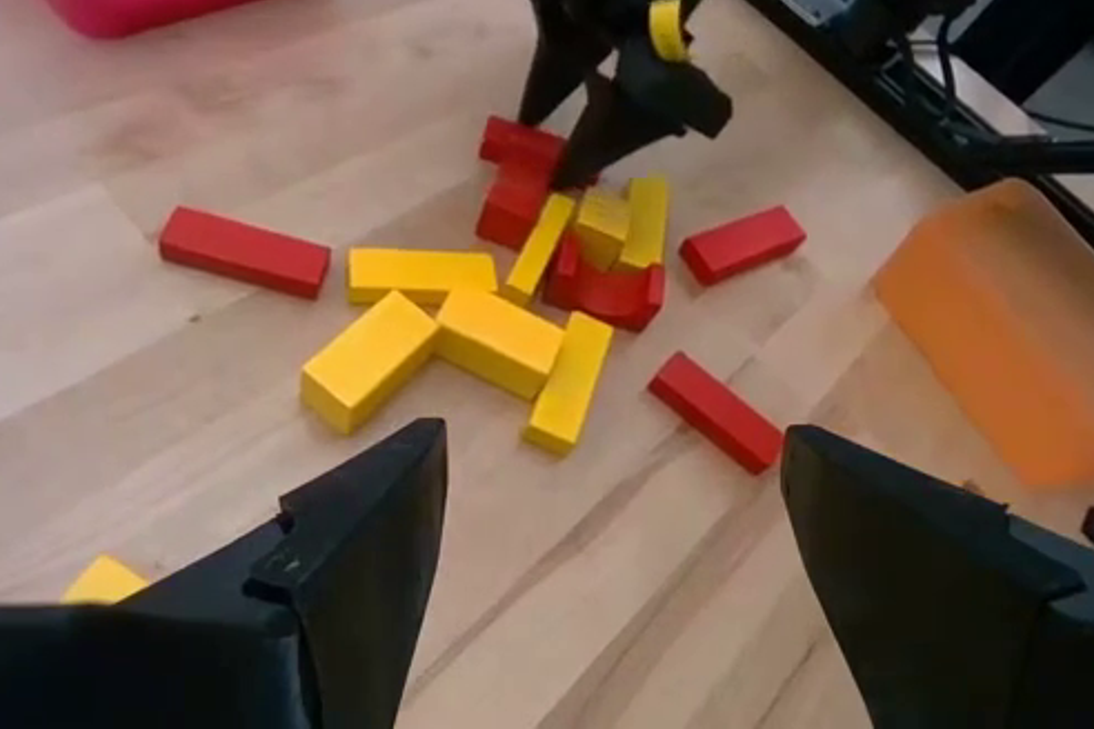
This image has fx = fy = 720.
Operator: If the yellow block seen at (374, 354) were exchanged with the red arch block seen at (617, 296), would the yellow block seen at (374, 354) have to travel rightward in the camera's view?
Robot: Yes
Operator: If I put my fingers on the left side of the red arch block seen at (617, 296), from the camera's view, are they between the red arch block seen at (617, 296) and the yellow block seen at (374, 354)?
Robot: Yes
